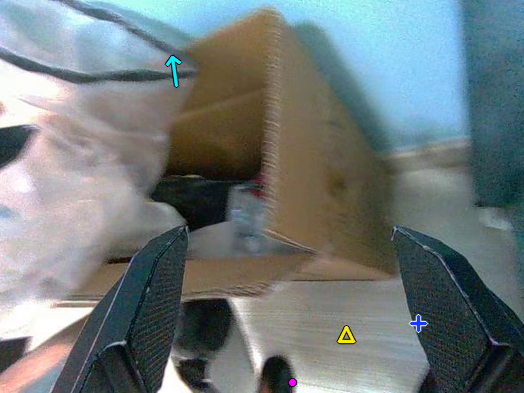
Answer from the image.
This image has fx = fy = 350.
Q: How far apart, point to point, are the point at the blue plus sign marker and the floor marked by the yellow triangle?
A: The real-world distance between the point at the blue plus sign marker and the floor marked by the yellow triangle is approximately 59 centimeters.
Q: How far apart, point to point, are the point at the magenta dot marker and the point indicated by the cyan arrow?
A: Between the point at the magenta dot marker and the point indicated by the cyan arrow, the distance is 55 centimeters.
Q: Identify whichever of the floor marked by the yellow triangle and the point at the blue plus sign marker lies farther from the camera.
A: Comparing how far the floor marked by the yellow triangle and the point at the blue plus sign marker are from the camera, the farther is the floor marked by the yellow triangle.
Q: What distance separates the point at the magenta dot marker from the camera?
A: The distance between the lens and the point at the magenta dot marker is 60 centimeters.
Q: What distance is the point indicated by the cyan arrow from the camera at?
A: The depth at the point indicated by the cyan arrow is 35 centimeters.
